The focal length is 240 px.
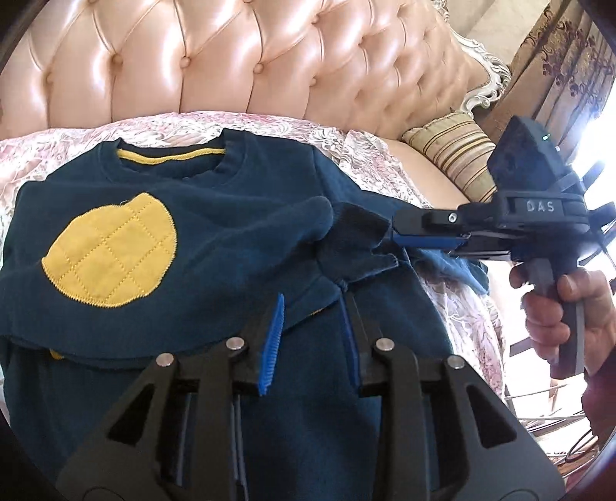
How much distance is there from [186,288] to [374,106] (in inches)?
24.85

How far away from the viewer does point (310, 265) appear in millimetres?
158

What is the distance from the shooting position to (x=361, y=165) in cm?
39.0

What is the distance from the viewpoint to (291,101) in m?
0.466

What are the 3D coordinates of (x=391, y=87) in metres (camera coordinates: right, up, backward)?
(0.220, 0.428, -0.510)

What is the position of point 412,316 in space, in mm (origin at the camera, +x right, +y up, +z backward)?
(76, -51, -159)

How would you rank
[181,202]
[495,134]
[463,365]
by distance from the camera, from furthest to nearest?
1. [495,134]
2. [181,202]
3. [463,365]

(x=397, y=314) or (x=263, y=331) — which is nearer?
(x=263, y=331)

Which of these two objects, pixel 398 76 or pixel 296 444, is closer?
pixel 296 444

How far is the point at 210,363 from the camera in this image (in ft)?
0.214

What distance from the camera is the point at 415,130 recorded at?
2.163ft

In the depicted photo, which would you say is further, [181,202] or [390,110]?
[390,110]

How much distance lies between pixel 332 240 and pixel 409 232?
5.7 centimetres

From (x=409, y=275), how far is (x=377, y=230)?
5.0 centimetres

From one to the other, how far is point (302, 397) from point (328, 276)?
0.079 m

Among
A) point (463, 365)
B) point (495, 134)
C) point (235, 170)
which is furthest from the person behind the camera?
point (495, 134)

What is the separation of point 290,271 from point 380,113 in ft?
2.004

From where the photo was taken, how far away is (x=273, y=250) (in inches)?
5.74

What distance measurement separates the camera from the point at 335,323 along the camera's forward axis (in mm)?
143

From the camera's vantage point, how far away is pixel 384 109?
1.858 ft

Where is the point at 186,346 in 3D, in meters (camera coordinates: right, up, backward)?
(-0.061, -0.049, -0.099)

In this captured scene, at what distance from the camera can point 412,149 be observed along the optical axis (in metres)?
0.652

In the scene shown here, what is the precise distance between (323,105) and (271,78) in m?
0.141
